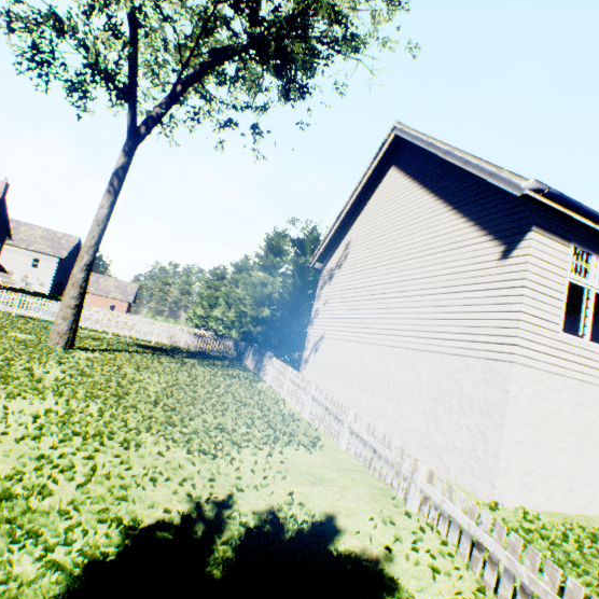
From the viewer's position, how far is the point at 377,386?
33.9 ft

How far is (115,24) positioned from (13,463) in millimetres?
15091

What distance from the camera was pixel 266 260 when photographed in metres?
34.5

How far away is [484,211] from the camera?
27.3ft

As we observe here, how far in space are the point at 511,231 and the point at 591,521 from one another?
5.97 meters

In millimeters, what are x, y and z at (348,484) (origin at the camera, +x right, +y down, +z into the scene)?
(802, 3046, 5663)

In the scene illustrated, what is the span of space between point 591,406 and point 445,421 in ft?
9.91

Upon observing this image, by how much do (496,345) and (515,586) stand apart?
4251 millimetres

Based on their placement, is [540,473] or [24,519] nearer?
[24,519]

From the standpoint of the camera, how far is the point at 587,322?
7.63m

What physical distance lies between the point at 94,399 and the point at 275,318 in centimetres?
2266

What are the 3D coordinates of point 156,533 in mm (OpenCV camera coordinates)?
(-1473, 2418, 3491)

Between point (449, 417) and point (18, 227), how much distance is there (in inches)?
2505

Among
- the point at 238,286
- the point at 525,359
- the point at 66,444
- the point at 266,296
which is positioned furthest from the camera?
the point at 238,286

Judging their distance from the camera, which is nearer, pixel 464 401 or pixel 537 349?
pixel 537 349

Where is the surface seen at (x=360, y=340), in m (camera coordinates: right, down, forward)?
(2.07, 1.43, 11.82)

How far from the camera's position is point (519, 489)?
21.7ft

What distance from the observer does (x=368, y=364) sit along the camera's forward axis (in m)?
11.0

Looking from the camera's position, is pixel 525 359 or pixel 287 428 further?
pixel 287 428

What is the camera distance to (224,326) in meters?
39.1

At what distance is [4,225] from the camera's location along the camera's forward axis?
128 ft

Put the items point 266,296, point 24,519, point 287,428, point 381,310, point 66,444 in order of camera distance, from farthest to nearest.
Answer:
point 266,296
point 381,310
point 287,428
point 66,444
point 24,519

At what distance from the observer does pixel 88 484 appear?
406 centimetres
